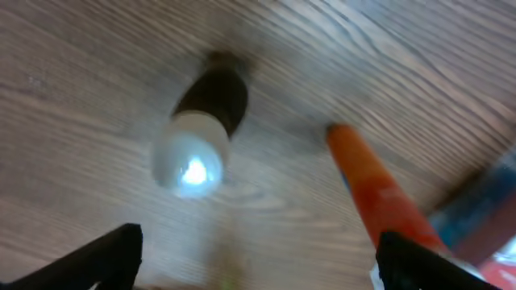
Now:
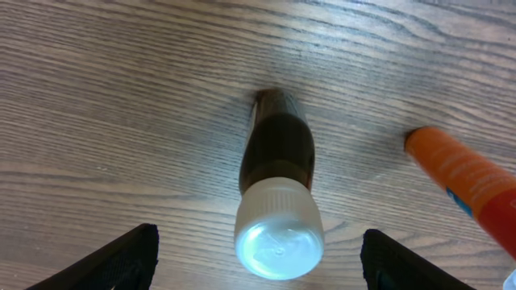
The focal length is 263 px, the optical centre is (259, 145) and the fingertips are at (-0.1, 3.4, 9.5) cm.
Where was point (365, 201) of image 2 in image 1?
[283, 177]
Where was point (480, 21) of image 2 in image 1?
[405, 48]
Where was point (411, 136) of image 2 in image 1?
[332, 129]
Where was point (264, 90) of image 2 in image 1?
[218, 52]
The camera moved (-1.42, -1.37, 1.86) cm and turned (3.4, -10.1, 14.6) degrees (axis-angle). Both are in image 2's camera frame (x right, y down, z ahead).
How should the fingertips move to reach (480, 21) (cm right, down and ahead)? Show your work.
Same point in image 1: (405, 48)
Lens distortion: small
Without the rotation = (405, 48) rotated by (-3.4, 10.1, -14.6) degrees = (436, 13)
Shift in x = 436 − 480 = -44 px
Pixels from centre = 436 − 259 = 177 px
Depth = (focal length × move right − pixels from centre × move ahead) / shift = (263 × (-1.42) − 177 × 1.86) / (-44) = (-373.46 − 329.22) / (-44) = -702.68 / (-44) = 16.0 cm
Right of the camera ≈ 13.7 cm
Down from the camera ≈ -7.7 cm
Offset = (right, down, depth) − fingertips = (13.7, -7.7, 16.0) − (-0.1, 3.4, 9.5) = (13.8, -11.1, 6.5) cm
Between the fingers? no
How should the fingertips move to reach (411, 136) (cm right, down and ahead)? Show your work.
Same point in image 1: (332, 129)
Lens distortion: small
Without the rotation = (332, 129) rotated by (-3.4, 10.1, -14.6) degrees = (379, 119)
Shift in x = 379 − 411 = -32 px
Pixels from centre = 379 − 259 = 120 px
Depth = (focal length × move right − pixels from centre × move ahead) / shift = (263 × (-1.42) − 120 × 1.86) / (-32) = (-373.46 − 223.2) / (-32) = -596.66 / (-32) = 18.6 cm
Right of the camera ≈ 10.9 cm
Down from the camera ≈ -0.7 cm
Offset = (right, down, depth) − fingertips = (10.9, -0.7, 18.6) − (-0.1, 3.4, 9.5) = (11.0, -4.1, 9.1) cm
Between the fingers? no
